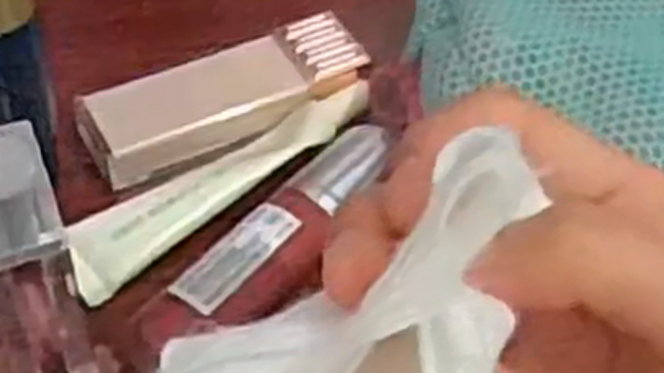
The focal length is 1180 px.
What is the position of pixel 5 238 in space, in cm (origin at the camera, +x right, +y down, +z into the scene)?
(-7.2, 1.1, 26.5)

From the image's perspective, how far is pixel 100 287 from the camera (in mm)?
333

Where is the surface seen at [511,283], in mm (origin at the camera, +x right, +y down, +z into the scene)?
(30, 16, 198)

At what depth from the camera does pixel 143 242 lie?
34.0cm

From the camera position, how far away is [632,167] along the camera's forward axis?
0.223 m

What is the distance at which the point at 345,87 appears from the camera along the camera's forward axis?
0.374 metres

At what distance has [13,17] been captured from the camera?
0.297m

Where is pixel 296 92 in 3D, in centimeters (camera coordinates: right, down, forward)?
(-1.1, -3.0, 37.1)

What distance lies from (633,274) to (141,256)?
0.582 ft

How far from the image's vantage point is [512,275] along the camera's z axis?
198mm

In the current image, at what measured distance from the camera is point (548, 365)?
23.3 cm

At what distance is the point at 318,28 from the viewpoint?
0.388 metres

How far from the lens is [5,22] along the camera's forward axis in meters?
0.296
